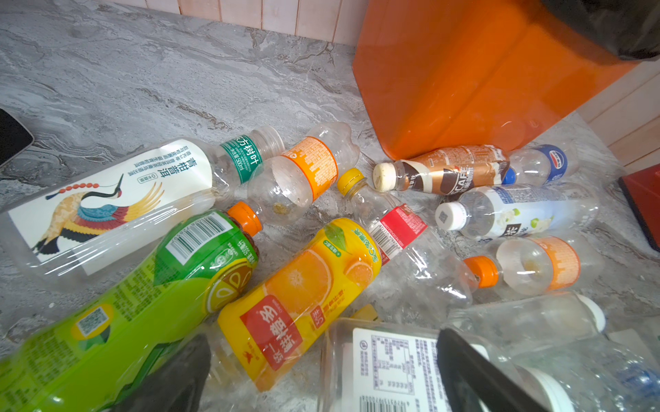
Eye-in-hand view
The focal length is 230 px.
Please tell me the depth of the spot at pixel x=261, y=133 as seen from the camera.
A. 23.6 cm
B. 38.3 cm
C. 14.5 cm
A
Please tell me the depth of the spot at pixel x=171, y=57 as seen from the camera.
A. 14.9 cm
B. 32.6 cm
B
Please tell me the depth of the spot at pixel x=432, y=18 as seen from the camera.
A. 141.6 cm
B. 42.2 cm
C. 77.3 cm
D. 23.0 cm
D
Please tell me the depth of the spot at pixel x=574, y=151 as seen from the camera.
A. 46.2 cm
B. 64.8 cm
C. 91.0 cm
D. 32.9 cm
A
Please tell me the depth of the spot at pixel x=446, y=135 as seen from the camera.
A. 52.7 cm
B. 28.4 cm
B
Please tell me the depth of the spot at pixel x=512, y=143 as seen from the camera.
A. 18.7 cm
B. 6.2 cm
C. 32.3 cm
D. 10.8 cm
C
